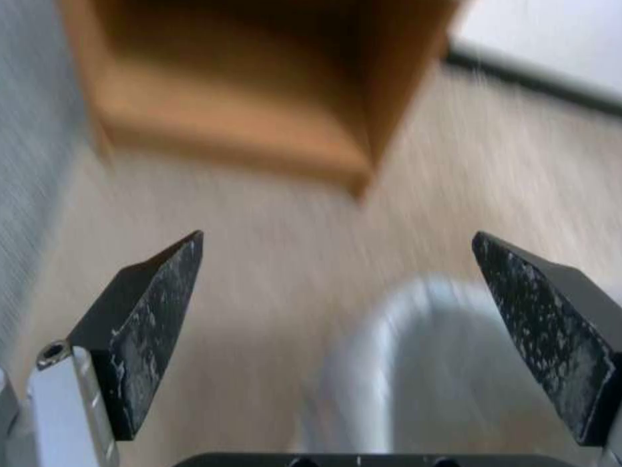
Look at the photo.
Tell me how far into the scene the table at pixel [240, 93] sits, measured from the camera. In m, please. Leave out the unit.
0.476
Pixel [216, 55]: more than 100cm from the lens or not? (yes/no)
No
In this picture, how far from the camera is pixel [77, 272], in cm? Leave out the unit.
37.6
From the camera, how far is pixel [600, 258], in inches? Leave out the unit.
28.1
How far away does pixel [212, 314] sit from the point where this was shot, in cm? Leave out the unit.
40.6
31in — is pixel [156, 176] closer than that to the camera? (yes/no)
Yes
